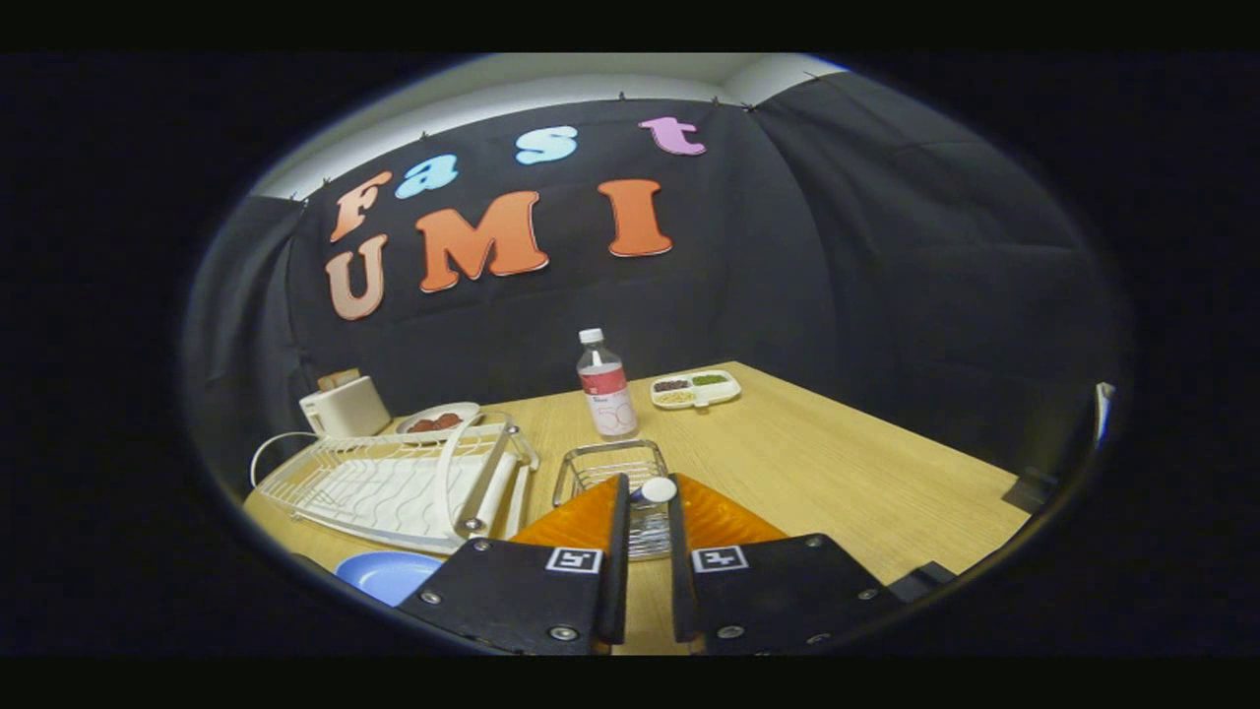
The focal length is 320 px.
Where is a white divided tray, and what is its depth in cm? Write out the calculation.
Position in the image: (697, 395)
Opposite edges: (650, 396), (738, 383)
Span in pixels = √((738 − 650)² + (396 − 383)²) = 89 px
True span ≈ 16.4 cm
Depth = focal length × true span / span in pixels = 320 × 16.4 / 89 = 59.0 cm
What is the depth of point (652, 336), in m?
0.786
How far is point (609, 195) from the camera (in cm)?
69.4
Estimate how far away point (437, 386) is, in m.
0.731
